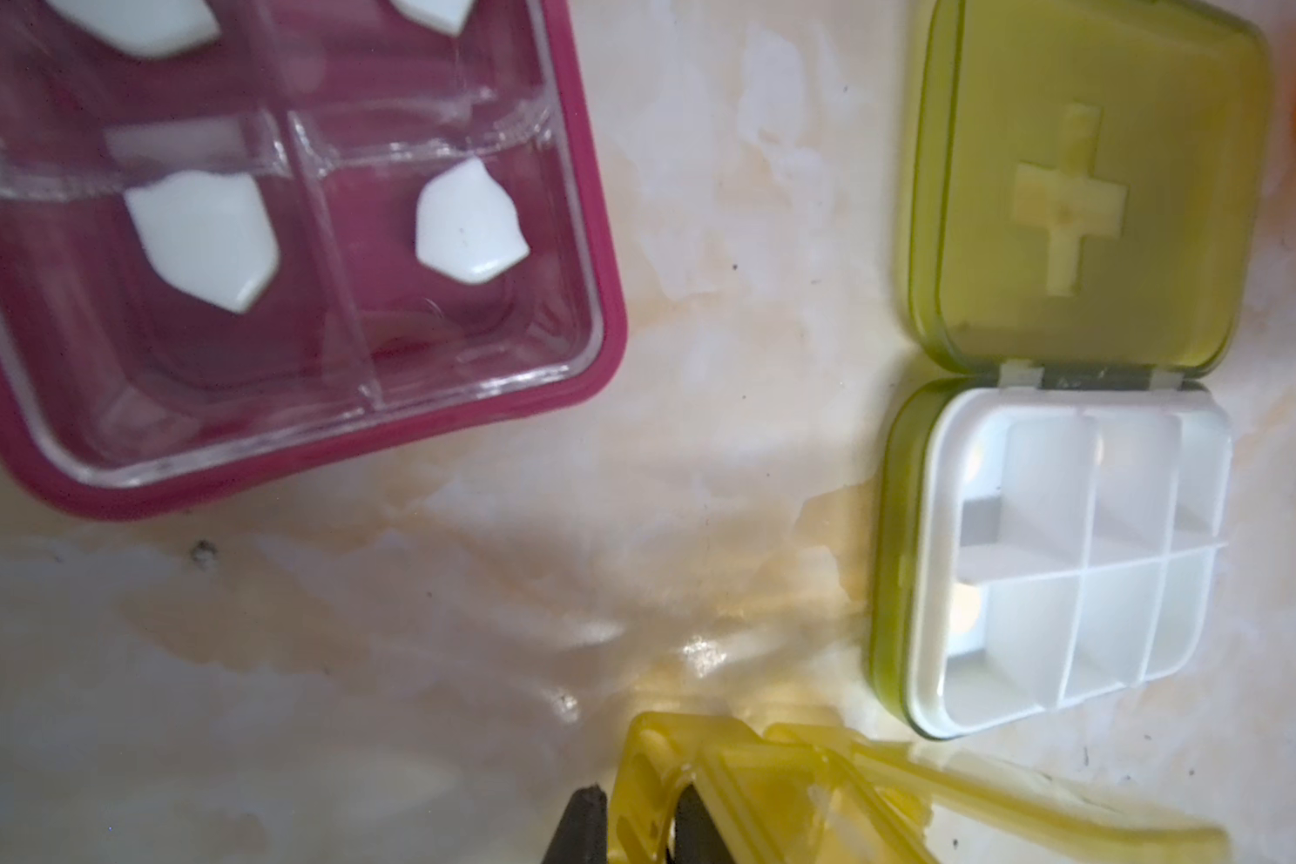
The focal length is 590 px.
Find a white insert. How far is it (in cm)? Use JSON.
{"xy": [1071, 541], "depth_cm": 12.1}
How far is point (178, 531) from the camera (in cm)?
7.6
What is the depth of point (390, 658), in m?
0.088
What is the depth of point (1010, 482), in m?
0.132
